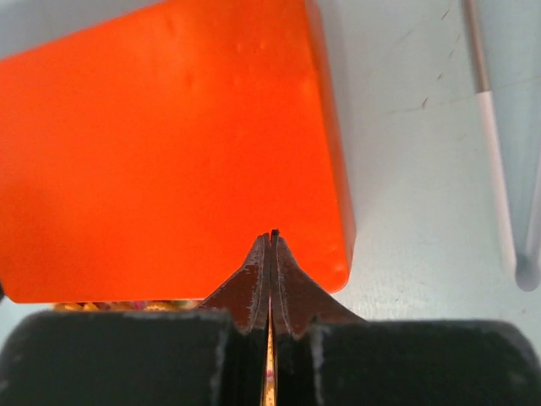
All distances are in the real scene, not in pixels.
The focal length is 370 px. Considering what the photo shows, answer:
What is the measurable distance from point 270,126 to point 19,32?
279 mm

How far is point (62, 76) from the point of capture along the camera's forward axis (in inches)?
9.77

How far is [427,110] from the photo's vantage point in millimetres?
261

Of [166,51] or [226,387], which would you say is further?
[166,51]

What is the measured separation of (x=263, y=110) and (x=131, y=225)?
0.435 ft

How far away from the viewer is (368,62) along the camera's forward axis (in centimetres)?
26.3

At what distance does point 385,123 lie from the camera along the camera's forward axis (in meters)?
0.27

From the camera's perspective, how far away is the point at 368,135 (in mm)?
277

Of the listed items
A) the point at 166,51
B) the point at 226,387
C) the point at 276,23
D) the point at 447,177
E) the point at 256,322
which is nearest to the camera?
the point at 226,387

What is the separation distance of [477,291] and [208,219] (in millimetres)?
218

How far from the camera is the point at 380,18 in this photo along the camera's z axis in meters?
0.25

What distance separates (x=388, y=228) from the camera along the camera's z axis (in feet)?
0.96

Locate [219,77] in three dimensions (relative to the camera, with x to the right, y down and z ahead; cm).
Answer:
(-3.1, -7.6, 22.0)

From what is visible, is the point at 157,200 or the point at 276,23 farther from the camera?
the point at 157,200

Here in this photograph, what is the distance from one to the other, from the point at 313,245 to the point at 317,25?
14.0 cm

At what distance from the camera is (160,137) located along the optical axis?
0.24m

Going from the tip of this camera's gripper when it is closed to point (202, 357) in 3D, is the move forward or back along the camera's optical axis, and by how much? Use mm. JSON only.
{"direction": "back", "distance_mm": 118}

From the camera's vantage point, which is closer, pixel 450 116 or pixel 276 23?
pixel 276 23

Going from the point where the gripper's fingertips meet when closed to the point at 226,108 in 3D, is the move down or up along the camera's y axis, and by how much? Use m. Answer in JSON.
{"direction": "up", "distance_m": 0.075}

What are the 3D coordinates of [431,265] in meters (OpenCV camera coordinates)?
(0.129, 0.050, 0.290)

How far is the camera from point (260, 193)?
9.17 inches

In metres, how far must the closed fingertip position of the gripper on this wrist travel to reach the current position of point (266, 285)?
0.05

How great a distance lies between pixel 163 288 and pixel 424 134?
22.7 centimetres

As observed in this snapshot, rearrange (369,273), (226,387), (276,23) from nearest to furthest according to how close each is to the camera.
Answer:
(226,387), (276,23), (369,273)

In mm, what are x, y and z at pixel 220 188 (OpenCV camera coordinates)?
(-33, -10, 241)

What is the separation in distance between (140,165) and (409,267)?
0.22m

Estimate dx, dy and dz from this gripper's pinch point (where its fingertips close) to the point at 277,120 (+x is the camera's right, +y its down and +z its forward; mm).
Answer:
(4, -66, 67)
